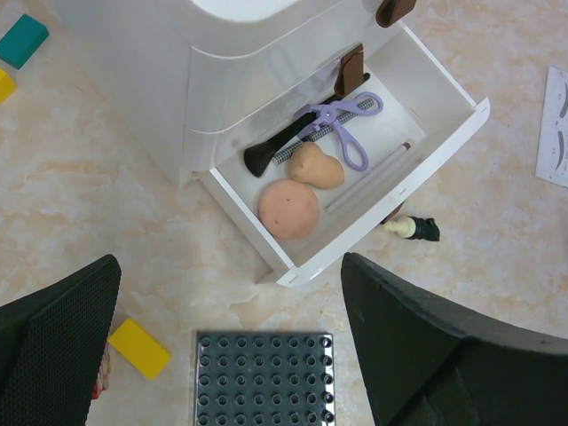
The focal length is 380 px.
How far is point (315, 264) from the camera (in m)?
0.30
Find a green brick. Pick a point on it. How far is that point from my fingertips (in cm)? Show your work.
Where the fingertips would meet: pixel (229, 263), depth ≈ 14.9 cm
Green brick: pixel (15, 48), depth ≈ 36.3 cm
Ahead = object depth - fingertip depth = 36.3 - 14.9 = 21.4 cm
Right of the fingertips ≈ -20.5 cm
Down from the fingertips ≈ -17.7 cm
Total distance = √(ahead² + right² + down²) = √(21.4² + (-20.5)² + (-17.7)²) = 34.5 cm
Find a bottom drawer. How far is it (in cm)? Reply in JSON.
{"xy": [431, 115], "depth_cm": 39.4}
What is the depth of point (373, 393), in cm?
11.7
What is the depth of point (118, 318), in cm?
34.1
